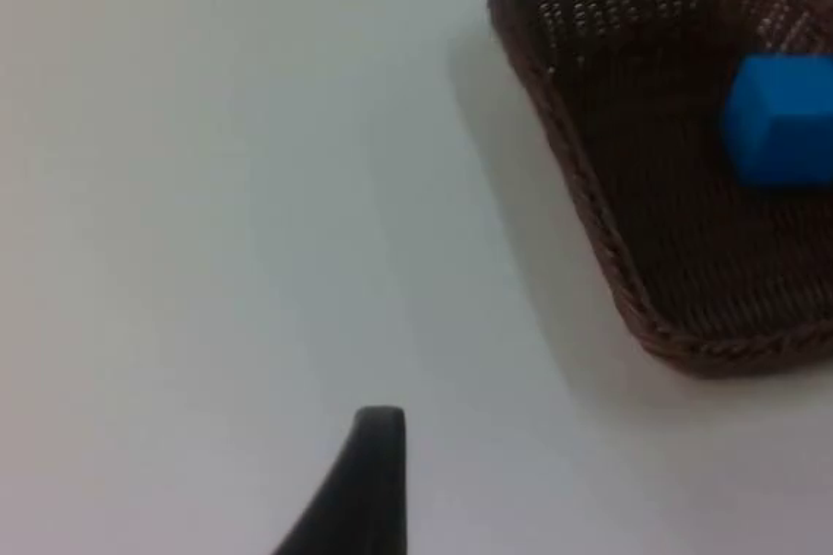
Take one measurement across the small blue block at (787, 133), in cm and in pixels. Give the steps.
Physical span ≈ 6.8 cm
Endpoints: (787, 56), (787, 184)
Apparent span = 184 − 56 = 128 px
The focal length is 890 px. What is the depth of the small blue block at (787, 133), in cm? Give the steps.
Distance = focal length × physical span ÷ apparent span = 890 × 6.8 ÷ 128 = 47.3 cm
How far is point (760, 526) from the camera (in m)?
0.369
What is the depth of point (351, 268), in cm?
47.8
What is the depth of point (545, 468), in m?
0.395
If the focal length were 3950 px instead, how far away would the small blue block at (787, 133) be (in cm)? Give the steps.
Distance = focal length × physical span ÷ apparent span = 3950 × 6.8 ÷ 128 = 209.8 cm
